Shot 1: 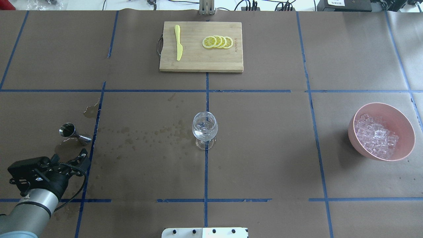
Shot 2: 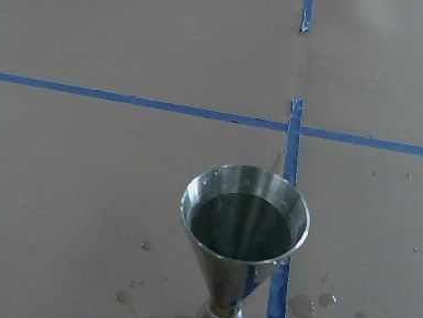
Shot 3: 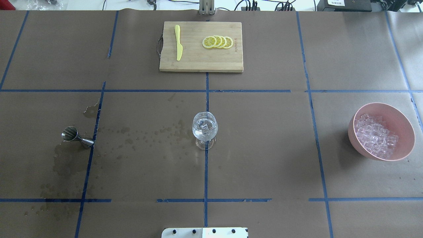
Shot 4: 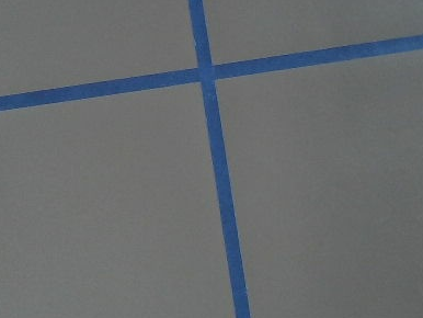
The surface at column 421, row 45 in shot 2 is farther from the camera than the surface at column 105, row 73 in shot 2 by 0.078 m.
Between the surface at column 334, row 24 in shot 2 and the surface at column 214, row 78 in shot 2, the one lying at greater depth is the surface at column 334, row 24 in shot 2.
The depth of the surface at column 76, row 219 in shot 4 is 0.346 m.
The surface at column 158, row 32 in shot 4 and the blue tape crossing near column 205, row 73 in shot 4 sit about 0.043 m from each other.
